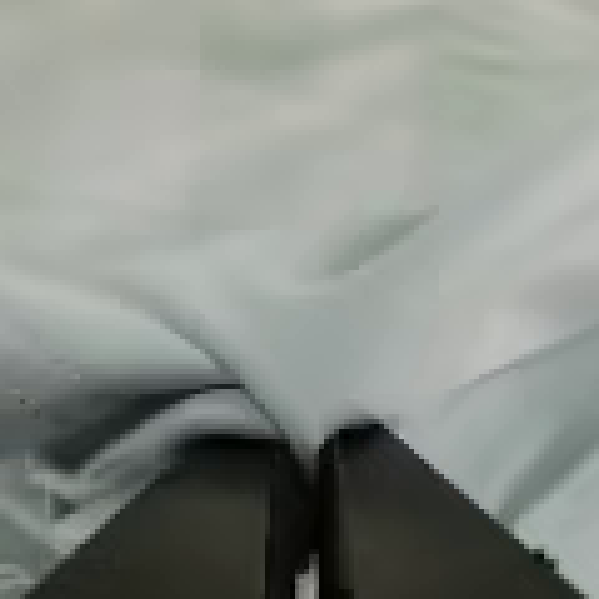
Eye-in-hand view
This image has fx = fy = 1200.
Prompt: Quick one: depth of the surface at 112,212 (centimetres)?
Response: The depth is 31.5 cm.

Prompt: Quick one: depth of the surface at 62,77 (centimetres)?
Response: The depth is 30.7 cm.

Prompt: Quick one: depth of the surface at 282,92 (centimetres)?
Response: The depth is 34.5 cm.

